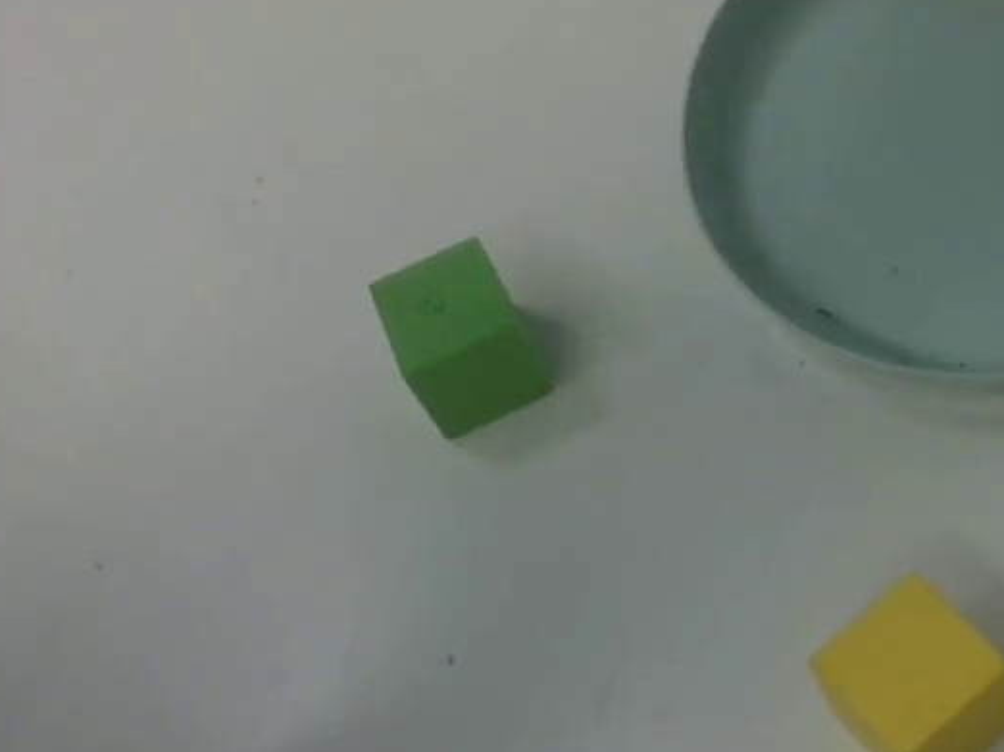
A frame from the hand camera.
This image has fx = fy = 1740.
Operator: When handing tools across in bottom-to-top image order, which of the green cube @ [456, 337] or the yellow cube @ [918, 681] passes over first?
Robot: The yellow cube.
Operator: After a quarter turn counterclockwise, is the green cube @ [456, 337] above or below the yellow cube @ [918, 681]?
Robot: Below.
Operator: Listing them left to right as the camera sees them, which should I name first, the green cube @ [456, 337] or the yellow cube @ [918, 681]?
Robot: The green cube.
